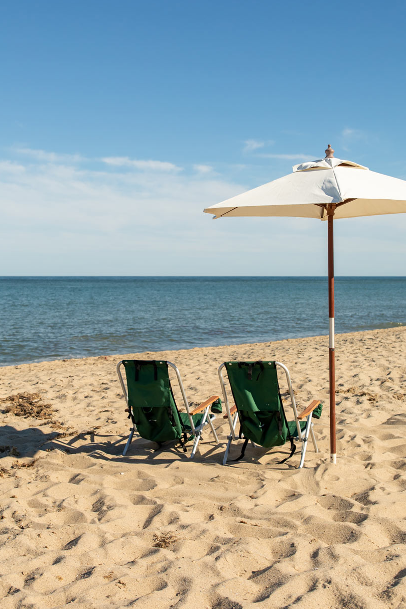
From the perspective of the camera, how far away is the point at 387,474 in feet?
15.2

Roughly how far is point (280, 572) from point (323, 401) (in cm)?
432

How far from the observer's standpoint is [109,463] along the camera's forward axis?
5.05m

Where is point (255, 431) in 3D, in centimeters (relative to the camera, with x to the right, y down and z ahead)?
(46, 110, 484)

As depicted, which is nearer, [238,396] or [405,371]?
[238,396]

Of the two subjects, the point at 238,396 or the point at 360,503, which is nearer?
the point at 360,503

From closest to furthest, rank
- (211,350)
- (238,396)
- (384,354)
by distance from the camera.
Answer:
(238,396) → (384,354) → (211,350)

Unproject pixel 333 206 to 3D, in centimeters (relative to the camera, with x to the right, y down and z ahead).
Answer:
(120, -90, 487)

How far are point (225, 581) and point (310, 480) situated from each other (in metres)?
1.62

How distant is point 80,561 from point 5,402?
4811 millimetres

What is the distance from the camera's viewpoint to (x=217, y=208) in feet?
14.5

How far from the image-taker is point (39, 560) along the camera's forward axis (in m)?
3.28

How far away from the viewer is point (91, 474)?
4.72 m

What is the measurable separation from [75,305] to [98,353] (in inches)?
906

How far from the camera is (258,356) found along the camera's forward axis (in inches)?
528

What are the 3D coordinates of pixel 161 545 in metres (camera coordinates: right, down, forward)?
(-0.26, 1.48, 3.48)

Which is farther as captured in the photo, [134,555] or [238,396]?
[238,396]

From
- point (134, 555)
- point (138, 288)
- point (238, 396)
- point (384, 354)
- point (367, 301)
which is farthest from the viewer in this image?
point (138, 288)

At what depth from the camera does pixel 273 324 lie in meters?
24.6

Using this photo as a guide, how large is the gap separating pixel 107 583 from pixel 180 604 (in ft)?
1.45

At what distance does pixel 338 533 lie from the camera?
359 centimetres

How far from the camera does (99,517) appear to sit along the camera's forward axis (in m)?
3.87

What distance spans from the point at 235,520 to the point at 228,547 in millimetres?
368
